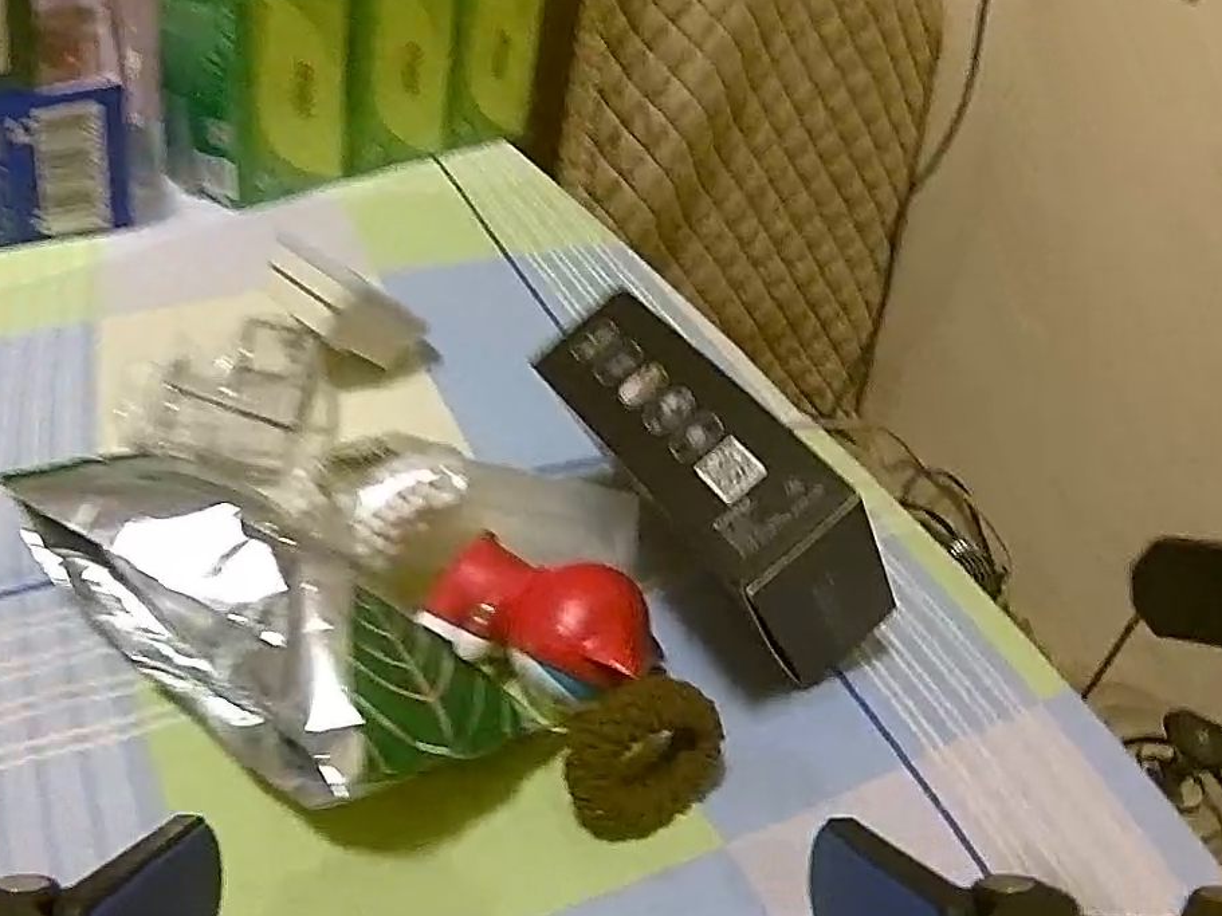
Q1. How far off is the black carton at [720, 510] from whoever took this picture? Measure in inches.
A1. ~11.2 inches

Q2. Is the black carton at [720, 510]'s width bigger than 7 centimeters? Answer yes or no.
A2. no

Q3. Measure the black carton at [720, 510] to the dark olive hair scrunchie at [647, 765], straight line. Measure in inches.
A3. ~3.0 inches

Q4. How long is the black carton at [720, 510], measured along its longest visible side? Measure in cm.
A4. ~14.7 centimeters

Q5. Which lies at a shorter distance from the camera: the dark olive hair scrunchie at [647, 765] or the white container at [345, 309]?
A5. the dark olive hair scrunchie

